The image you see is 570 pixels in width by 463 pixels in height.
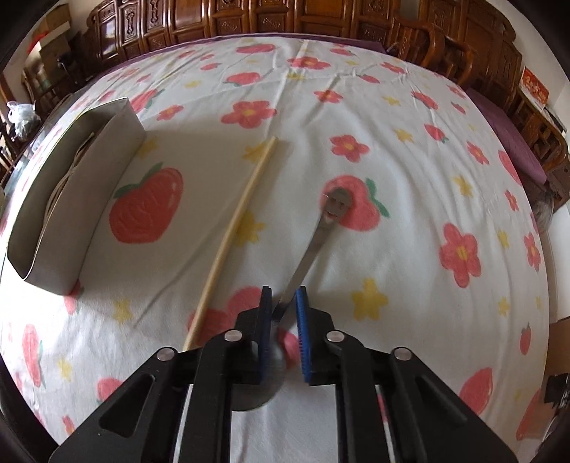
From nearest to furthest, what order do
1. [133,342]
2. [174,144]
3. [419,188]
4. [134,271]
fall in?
[133,342] → [134,271] → [419,188] → [174,144]

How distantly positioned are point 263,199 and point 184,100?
0.655 feet

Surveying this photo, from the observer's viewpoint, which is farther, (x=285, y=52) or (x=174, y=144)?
(x=285, y=52)

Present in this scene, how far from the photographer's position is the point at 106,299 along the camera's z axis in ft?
0.40

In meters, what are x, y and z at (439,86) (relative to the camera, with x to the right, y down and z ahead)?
(0.314, -0.311, 0.275)

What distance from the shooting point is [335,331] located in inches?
3.18

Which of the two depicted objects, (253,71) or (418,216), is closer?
(418,216)

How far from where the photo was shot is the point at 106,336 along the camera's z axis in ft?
0.37

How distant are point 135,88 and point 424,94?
51.2cm

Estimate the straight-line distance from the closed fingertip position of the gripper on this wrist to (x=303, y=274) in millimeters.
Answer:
20

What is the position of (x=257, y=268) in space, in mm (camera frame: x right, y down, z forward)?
(-16, 17, 135)

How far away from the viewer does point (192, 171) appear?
0.17m

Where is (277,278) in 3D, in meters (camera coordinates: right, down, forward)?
(-0.004, 0.023, 0.132)

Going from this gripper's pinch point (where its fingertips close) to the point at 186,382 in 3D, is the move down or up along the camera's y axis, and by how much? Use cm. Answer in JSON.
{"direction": "down", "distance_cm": 1.7}

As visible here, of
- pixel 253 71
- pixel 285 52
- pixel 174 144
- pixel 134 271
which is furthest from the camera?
pixel 285 52

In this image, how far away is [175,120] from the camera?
202 mm

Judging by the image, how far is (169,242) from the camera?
142 mm

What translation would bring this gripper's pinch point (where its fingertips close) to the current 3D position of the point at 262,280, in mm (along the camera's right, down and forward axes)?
(-14, -12, 2)

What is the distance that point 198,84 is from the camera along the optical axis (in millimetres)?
238

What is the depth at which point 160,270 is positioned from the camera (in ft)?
0.44

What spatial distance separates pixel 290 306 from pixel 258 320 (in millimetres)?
38

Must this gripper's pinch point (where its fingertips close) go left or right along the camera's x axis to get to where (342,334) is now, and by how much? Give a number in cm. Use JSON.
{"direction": "right", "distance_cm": 2.2}

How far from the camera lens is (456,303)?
0.12m

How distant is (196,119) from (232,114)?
40 millimetres

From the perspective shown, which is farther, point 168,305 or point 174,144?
point 174,144

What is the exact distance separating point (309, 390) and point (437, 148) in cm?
25.9
